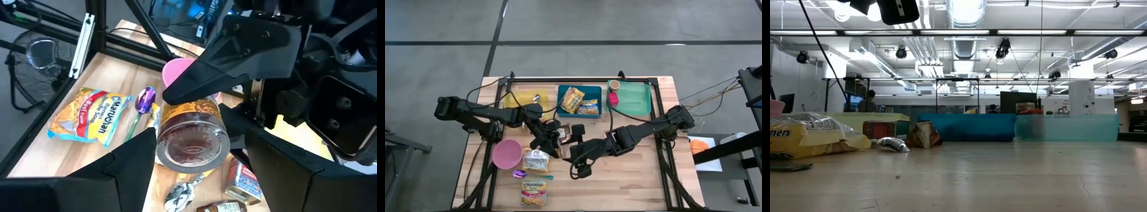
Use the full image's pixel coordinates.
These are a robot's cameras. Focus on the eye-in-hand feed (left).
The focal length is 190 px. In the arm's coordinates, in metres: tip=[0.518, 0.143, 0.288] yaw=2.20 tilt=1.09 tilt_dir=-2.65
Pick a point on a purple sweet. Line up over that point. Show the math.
Purple sweet: at (144, 99)
Where the gripper would land: (205, 136)
Error right in the image ~ -0.046 m
Error up in the image ~ 0.240 m
Image right, in the arm's axes = (cos(yaw), sin(yaw)) = (cos(2.20), sin(2.20)) = (-0.589, 0.808)
Image up, in the arm's axes = (-sin(yaw), cos(yaw)) = (-0.808, -0.589)
Move = error right * image right + error up * image up = -0.046 * (-0.589, 0.808) + 0.240 * (-0.808, -0.589) = (-0.167, -0.179) m
New position = tip + move = (0.518, 0.143) + (-0.167, -0.179) = (0.351, -0.036) m
Distance to move = sqrt((-0.167)**2 + (-0.179)**2) = 0.245 m
Lined up before moving (within 0.02 m)? 0.245 >= 0.02, so no
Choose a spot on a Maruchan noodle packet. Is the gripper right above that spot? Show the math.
Maruchan noodle packet: at (89, 115)
Where the gripper would land: (205, 136)
Error right in the image ~ -0.139 m
Error up in the image ~ 0.158 m
Image right, in the arm's axes = (cos(yaw), sin(yaw)) = (cos(2.20), sin(2.20)) = (-0.589, 0.808)
Image up, in the arm's axes = (-sin(yaw), cos(yaw)) = (-0.808, -0.589)
Move = error right * image right + error up * image up = -0.139 * (-0.589, 0.808) + 0.158 * (-0.808, -0.589) = (-0.046, -0.205) m
New position = tip + move = (0.518, 0.143) + (-0.046, -0.205) = (0.472, -0.062) m
Distance to move = sqrt((-0.046)**2 + (-0.205)**2) = 0.210 m
Lined up (within 0.02 m)? 0.210 >= 0.02, so no
